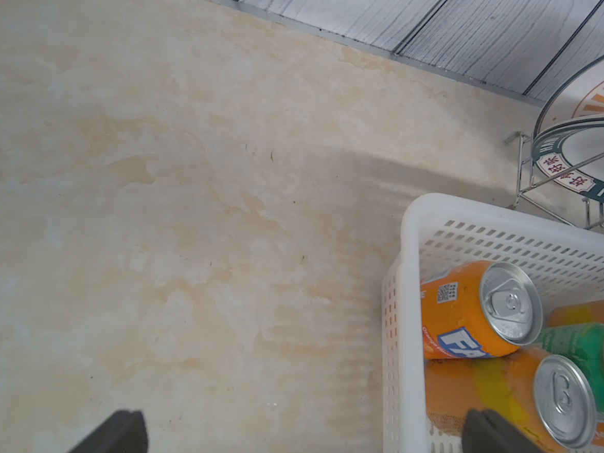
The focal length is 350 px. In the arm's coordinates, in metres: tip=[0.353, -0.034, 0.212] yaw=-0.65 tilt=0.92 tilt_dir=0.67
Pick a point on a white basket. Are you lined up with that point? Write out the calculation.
White basket: pixel (579, 264)
Going straight down, the gripper lands at: (212, 392)
Error right in the image ≈ 0.328 m
Error up in the image ≈ 0.102 m
Image right, in the arm's axes = (cos(yaw), sin(yaw)) = (cos(-0.65), sin(-0.65)) = (0.796, -0.605)
Image up, in the arm's axes = (-sin(yaw), cos(yaw)) = (0.605, 0.796)
Move = error right × image right + error up × image up = 0.328 × (0.796, -0.605) + 0.102 × (0.605, 0.796) = (0.323, -0.117) m
New position = tip + move = (0.353, -0.034) + (0.323, -0.117) = (0.676, -0.151) m
Distance to move = √(0.323² + (-0.117)²) = 0.344 m
Lined up (within 0.02 m)? 0.344 ≥ 0.02, so no
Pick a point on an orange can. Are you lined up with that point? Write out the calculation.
Orange can: pixel (479, 303)
Going straight down, the gripper lands at: (212, 392)
Error right in the image ≈ 0.157 m
Error up in the image ≈ 0.051 m
Image right, in the arm's axes = (cos(yaw), sin(yaw)) = (cos(-0.65), sin(-0.65)) = (0.796, -0.605)
Image up, in the arm's axes = (-sin(yaw), cos(yaw)) = (0.605, 0.796)
Move = error right × image right + error up × image up = 0.157 × (0.796, -0.605) + 0.051 × (0.605, 0.796) = (0.156, -0.054) m
New position = tip + move = (0.353, -0.034) + (0.156, -0.054) = (0.509, -0.088) m
Distance to move = √(0.156² + (-0.054)²) = 0.165 m
Lined up (within 0.02 m)? 0.165 ≥ 0.02, so no
